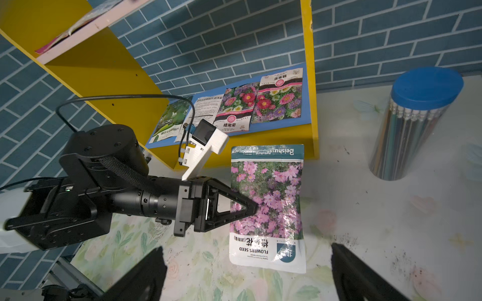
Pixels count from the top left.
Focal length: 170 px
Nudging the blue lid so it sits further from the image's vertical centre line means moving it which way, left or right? right
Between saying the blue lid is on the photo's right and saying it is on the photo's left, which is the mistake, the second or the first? the second
